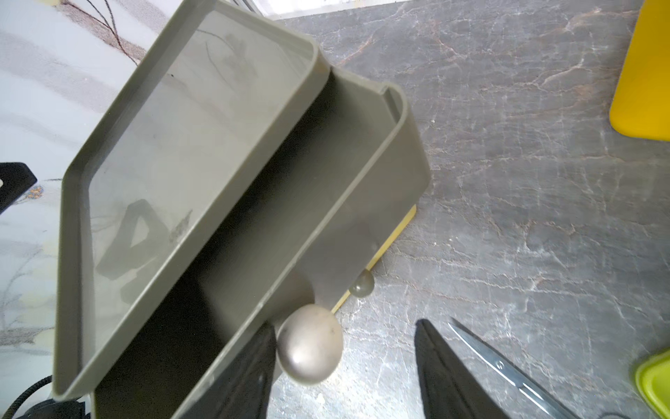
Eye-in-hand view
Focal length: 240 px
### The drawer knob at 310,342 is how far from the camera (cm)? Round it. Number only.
9

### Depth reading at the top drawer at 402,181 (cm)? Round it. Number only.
10

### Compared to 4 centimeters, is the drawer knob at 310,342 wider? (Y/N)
N

